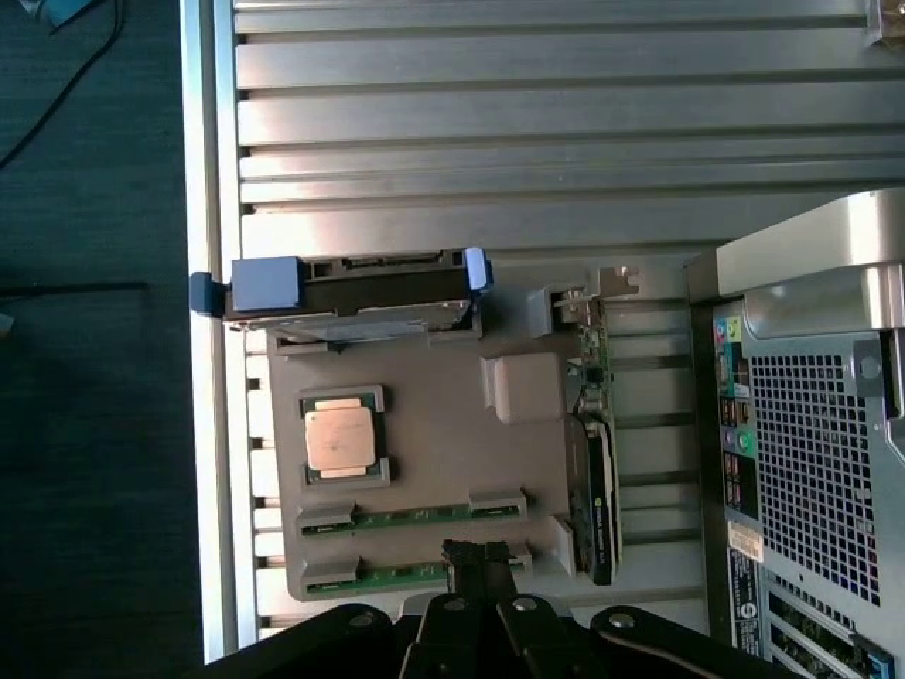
Prompt: Can I get the width of the square processor socket?
Response: About 1.7 inches, judging by the image.

Prompt: Depth reading at the square processor socket?
Response: That's 14.0 inches.

